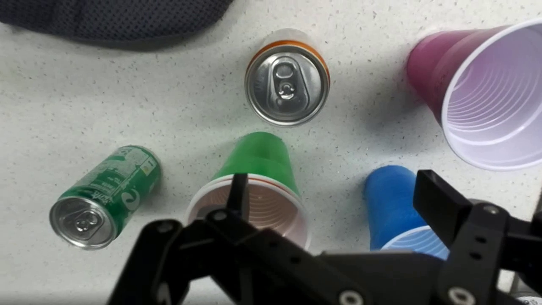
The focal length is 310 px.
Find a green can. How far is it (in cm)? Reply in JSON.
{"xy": [93, 210], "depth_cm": 25.4}
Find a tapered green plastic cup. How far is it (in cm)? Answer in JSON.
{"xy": [258, 158], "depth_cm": 24.7}
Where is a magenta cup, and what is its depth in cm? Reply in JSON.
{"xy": [482, 115], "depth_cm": 24.9}
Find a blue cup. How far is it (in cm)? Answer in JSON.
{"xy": [398, 225], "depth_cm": 24.9}
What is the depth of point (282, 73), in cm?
19.4
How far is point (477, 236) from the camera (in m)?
0.094
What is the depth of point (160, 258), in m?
0.092
